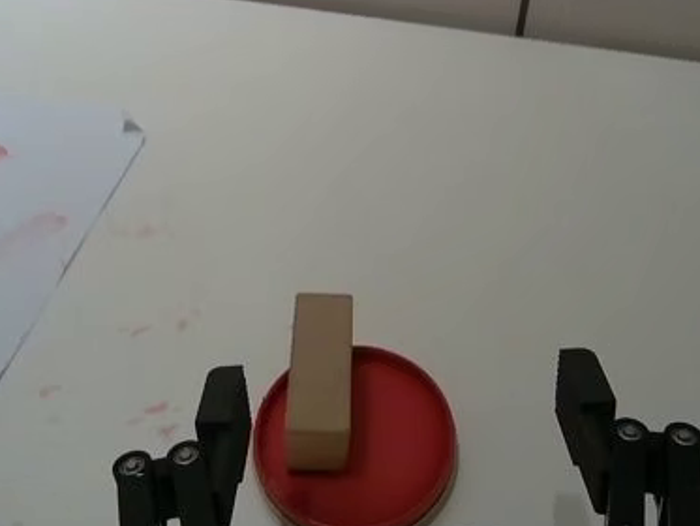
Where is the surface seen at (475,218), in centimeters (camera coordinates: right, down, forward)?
(5.5, -2.0, 32.0)

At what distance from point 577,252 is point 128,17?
275 millimetres

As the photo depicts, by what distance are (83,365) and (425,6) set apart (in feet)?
0.94

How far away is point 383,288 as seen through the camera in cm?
29.5

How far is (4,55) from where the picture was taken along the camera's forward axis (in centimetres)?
37.8

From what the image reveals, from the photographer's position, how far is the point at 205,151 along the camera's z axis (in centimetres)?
33.9

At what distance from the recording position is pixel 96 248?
0.30 metres

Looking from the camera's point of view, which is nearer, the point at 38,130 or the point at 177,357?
the point at 177,357

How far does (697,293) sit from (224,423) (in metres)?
0.22

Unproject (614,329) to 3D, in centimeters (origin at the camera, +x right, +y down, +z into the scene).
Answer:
(10.4, 2.6, 28.7)

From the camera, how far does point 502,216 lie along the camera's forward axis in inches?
12.65

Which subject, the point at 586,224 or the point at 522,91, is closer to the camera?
the point at 586,224

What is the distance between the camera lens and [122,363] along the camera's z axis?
270 millimetres

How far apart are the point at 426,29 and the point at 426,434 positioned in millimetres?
253

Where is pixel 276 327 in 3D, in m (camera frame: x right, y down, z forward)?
(-0.027, 0.024, 0.282)

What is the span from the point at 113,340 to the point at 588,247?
194mm

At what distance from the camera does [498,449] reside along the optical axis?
0.840 feet

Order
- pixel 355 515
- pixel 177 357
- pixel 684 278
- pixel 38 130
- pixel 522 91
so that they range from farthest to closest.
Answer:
pixel 522 91 → pixel 38 130 → pixel 684 278 → pixel 177 357 → pixel 355 515

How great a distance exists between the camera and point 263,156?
13.36 inches

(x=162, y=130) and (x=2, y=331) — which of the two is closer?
(x=2, y=331)

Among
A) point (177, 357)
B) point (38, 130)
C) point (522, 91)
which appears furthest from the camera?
point (522, 91)

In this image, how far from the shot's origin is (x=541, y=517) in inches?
9.55
